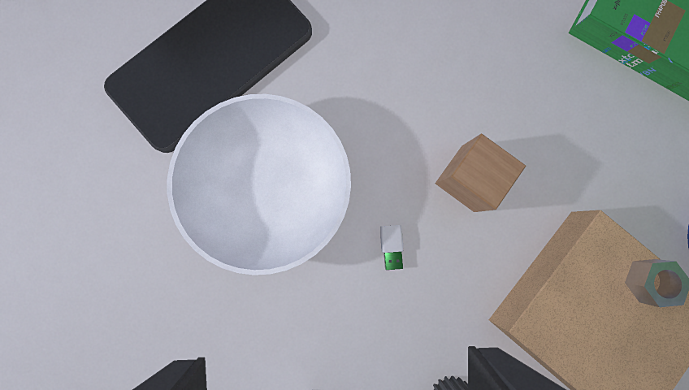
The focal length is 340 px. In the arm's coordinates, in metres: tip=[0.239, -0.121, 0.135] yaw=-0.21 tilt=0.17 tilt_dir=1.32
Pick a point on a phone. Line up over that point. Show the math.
Phone: at (205, 64)
Going straight down, the gripper lands at: (335, 291)
Error right in the picture: about -0.087 m
Error up in the picture: about 0.162 m
Picture right, in the arm's axes = (cos(yaw), sin(yaw)) = (cos(-0.21), sin(-0.21)) = (0.978, -0.208)
Picture up, in the arm's axes = (-sin(yaw), cos(yaw)) = (0.208, 0.978)
Move = error right * picture right + error up * picture up = -0.087 * (0.978, -0.208) + 0.162 * (0.208, 0.978) = (-0.051, 0.177) m
New position = tip + move = (0.239, -0.121) + (-0.051, 0.177) = (0.188, 0.056) m
Distance to move = sqrt((-0.051)^2 + 0.177^2) = 0.184 m
Lined up before the move (within 0.02 m)? 0.184 >= 0.02, so no
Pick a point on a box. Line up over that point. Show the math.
Box: at (595, 312)
Going straight down, the gripper lands at: (335, 291)
Error right in the picture: about 0.161 m
Error up in the picture: about -0.014 m
Picture right, in the arm's axes = (cos(yaw), sin(yaw)) = (cos(-0.21), sin(-0.21)) = (0.978, -0.208)
Picture up, in the arm's axes = (-sin(yaw), cos(yaw)) = (0.208, 0.978)
Move = error right * picture right + error up * picture up = 0.161 * (0.978, -0.208) + (-0.014) * (0.208, 0.978) = (0.155, -0.047) m
New position = tip + move = (0.239, -0.121) + (0.155, -0.047) = (0.394, -0.168) m
Distance to move = sqrt(0.155^2 + (-0.047)^2) = 0.162 m
Lined up before the move (within 0.02 m)? 0.162 >= 0.02, so no
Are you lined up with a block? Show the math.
Block: at (480, 175)
Going straight down, the gripper lands at: (335, 291)
Error right in the picture: about 0.093 m
Error up in the picture: about 0.074 m
Picture right, in the arm's axes = (cos(yaw), sin(yaw)) = (cos(-0.21), sin(-0.21)) = (0.978, -0.208)
Picture up, in the arm's axes = (-sin(yaw), cos(yaw)) = (0.208, 0.978)
Move = error right * picture right + error up * picture up = 0.093 * (0.978, -0.208) + 0.074 * (0.208, 0.978) = (0.106, 0.053) m
New position = tip + move = (0.239, -0.121) + (0.106, 0.053) = (0.345, -0.068) m
Distance to move = sqrt(0.106^2 + 0.053^2) = 0.119 m
Lined up (within 0.02 m)? 0.119 >= 0.02, so no
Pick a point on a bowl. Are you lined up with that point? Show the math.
Bowl: at (258, 184)
Going straight down, the gripper lands at: (335, 291)
Error right in the picture: about -0.051 m
Error up in the picture: about 0.076 m
Picture right, in the arm's axes = (cos(yaw), sin(yaw)) = (cos(-0.21), sin(-0.21)) = (0.978, -0.208)
Picture up, in the arm's axes = (-sin(yaw), cos(yaw)) = (0.208, 0.978)
Move = error right * picture right + error up * picture up = -0.051 * (0.978, -0.208) + 0.076 * (0.208, 0.978) = (-0.034, 0.085) m
New position = tip + move = (0.239, -0.121) + (-0.034, 0.085) = (0.205, -0.036) m
Distance to move = sqrt((-0.034)^2 + 0.085^2) = 0.092 m
Lined up (within 0.02 m)? 0.092 >= 0.02, so no
